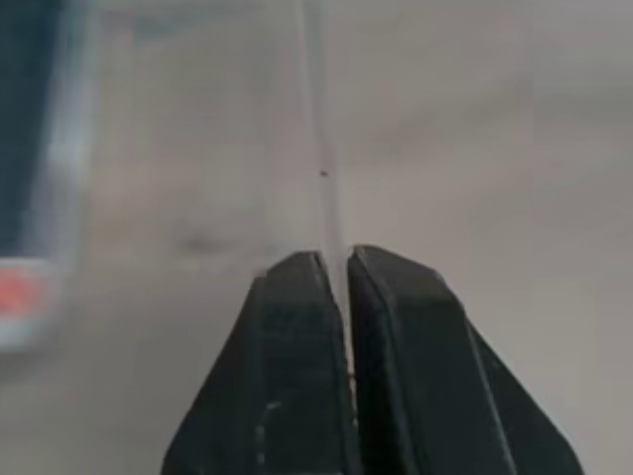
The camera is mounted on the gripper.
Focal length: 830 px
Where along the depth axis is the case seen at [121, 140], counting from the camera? Approx. 147mm.
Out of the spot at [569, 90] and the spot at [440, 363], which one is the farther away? The spot at [569, 90].
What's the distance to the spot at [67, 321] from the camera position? Approx. 133mm.
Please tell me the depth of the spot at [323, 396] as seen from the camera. Approx. 67mm.
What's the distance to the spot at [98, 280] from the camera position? Approx. 136mm.
